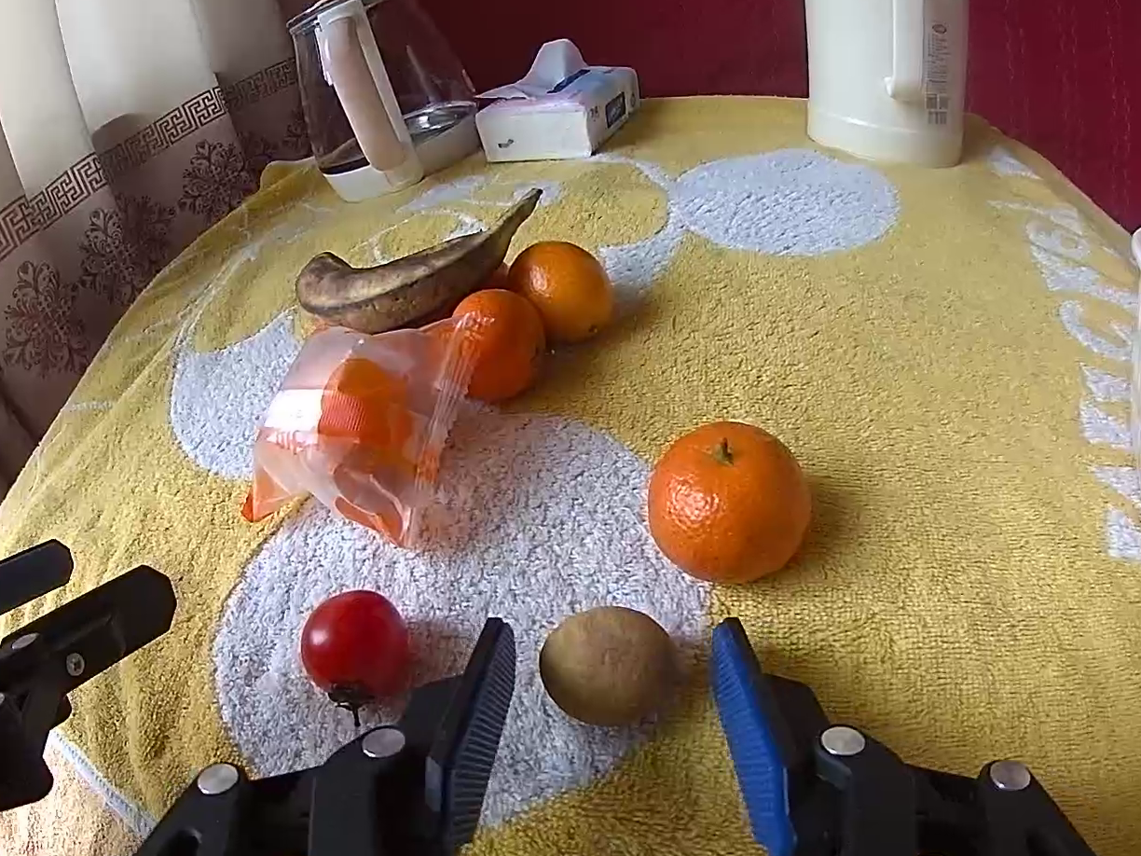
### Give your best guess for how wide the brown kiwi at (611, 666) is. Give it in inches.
It measures about 1.2in.

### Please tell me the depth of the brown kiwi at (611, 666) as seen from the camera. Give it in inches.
4.4in or so.

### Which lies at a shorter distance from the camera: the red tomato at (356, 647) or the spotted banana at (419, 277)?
The red tomato sits closer.

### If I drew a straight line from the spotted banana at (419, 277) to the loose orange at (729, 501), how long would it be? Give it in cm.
Roughly 13.1cm.

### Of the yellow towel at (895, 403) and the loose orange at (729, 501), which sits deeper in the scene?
The farther one is the yellow towel.

